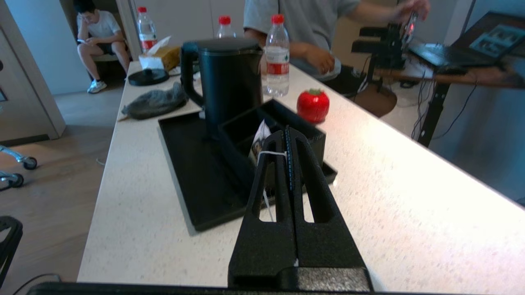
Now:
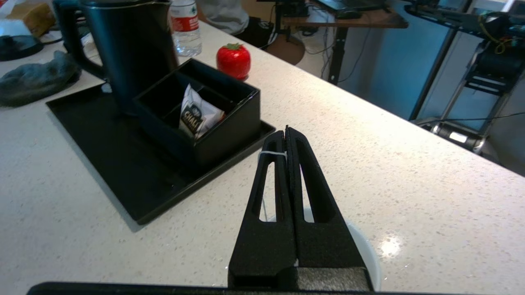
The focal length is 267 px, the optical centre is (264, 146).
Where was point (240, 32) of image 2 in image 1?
[330, 79]
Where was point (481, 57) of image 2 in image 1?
out of view
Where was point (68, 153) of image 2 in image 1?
[162, 161]
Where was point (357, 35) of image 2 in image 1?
[460, 91]
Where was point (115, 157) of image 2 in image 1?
[194, 170]
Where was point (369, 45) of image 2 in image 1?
[476, 103]
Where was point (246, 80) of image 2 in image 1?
[320, 124]
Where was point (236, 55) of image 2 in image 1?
[316, 99]
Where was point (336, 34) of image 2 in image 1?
[434, 89]
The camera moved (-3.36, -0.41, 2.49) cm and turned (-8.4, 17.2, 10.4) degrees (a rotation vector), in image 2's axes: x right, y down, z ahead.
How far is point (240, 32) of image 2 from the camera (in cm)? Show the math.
Match in image 1: (330, 79)
Lens distortion: small
Without the rotation = (330, 79) rotated by (8.4, -17.2, -10.4) degrees = (233, 33)
Shift in x = 233 − 240 = -7 px, too small to triangulate
Estimated depth ≈ 129.4 cm
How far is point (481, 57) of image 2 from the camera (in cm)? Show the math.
Match in image 1: out of view, so can't triangulate
Estimated depth ≈ 97.9 cm
